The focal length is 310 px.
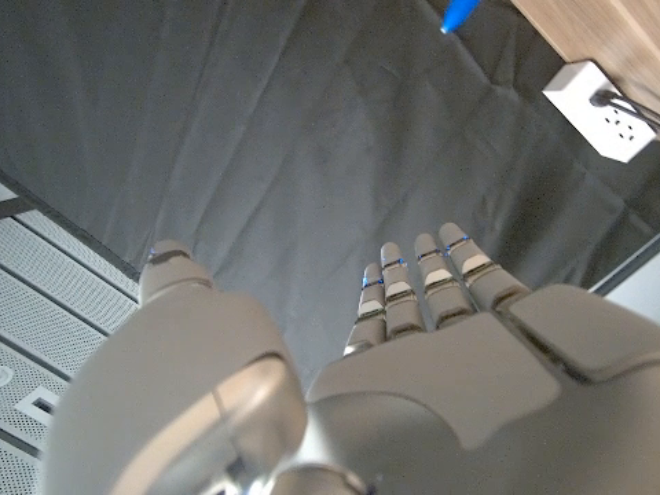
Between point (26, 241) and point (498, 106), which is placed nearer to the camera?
point (498, 106)

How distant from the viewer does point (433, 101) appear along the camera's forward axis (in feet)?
1.588

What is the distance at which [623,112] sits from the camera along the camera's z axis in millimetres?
345

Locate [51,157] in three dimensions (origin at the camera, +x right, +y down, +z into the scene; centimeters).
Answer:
(-59.2, -17.7, 72.7)

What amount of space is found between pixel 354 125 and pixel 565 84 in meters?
0.312

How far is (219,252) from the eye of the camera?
705mm

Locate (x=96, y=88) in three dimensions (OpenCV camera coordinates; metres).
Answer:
(-0.436, -0.275, 0.635)

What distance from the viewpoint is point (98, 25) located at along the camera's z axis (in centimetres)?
58.7

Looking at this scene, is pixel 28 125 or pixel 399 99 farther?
pixel 28 125

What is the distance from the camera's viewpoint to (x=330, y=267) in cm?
64.2

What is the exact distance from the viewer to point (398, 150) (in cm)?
52.4

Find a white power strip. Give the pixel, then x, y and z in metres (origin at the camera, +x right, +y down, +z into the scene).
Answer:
[601,110], at (0.370, -0.172, 0.385)

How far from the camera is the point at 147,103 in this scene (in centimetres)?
61.7

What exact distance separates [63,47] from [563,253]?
0.970 metres

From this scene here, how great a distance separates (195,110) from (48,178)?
1.368ft

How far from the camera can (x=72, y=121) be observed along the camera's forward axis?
67.8 cm

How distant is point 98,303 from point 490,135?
5.161 feet

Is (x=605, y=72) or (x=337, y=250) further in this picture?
(x=337, y=250)
